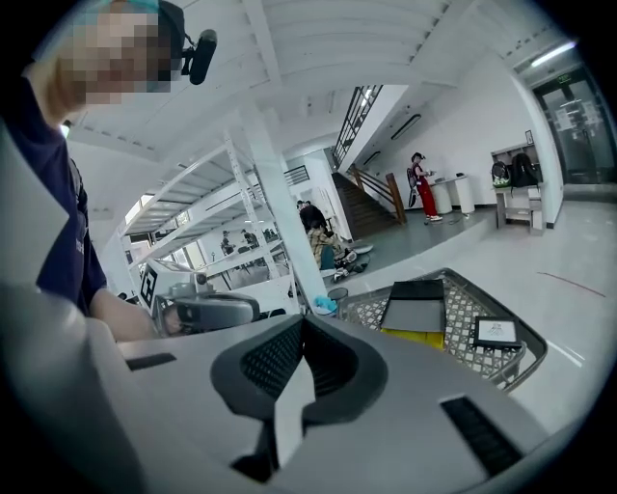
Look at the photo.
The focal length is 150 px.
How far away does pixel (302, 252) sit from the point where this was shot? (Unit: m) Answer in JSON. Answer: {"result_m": 1.49}
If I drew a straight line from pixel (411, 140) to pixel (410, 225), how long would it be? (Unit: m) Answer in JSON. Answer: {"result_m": 2.45}
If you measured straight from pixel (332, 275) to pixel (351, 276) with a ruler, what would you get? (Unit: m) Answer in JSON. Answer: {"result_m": 0.31}
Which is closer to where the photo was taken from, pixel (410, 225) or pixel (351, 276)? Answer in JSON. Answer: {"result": "pixel (351, 276)"}
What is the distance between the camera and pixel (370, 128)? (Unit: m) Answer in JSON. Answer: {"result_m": 2.88}
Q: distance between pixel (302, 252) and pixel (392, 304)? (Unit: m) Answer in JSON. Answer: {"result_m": 1.09}
